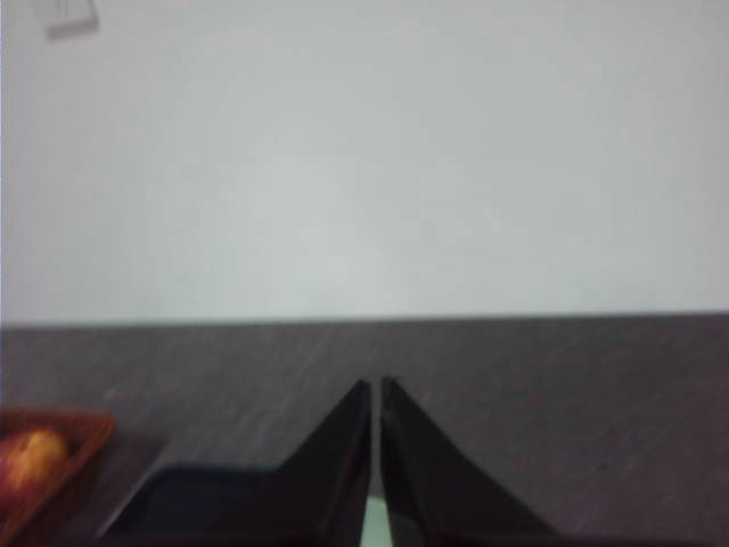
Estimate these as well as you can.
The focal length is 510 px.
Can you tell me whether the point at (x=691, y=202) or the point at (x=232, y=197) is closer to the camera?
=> Pretty sure it's the point at (x=691, y=202).
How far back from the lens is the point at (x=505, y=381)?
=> Close to 60.7 centimeters.
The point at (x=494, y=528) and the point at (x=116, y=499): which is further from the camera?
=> The point at (x=116, y=499) is the more distant one.
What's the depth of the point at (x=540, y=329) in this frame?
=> 70.2 centimeters from the camera.
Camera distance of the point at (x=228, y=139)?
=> Somewhere near 73.6 centimeters.
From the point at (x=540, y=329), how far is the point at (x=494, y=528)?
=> The distance is about 67.0 centimeters.
